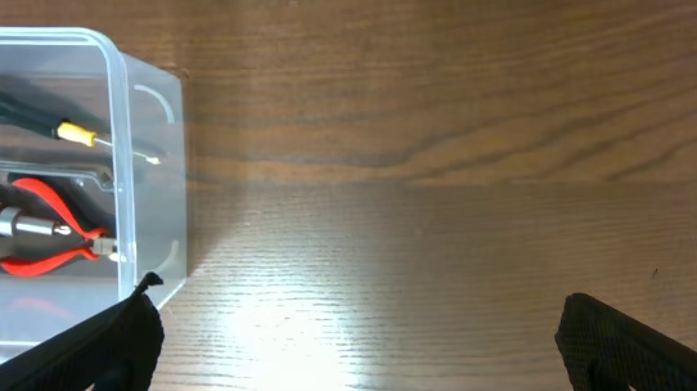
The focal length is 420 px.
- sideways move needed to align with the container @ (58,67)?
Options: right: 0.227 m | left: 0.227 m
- left: 0.227 m
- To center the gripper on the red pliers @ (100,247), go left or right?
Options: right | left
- left
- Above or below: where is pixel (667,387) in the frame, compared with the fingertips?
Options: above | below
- below
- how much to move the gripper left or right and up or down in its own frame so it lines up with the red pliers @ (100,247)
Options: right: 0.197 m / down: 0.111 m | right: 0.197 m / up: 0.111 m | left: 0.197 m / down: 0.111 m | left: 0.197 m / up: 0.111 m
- left: 0.197 m / down: 0.111 m
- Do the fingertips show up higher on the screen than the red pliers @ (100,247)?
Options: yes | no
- no
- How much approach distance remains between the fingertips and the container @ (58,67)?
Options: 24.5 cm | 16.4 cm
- 24.5 cm
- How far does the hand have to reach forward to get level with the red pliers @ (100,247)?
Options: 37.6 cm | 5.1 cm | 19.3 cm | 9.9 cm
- 19.3 cm
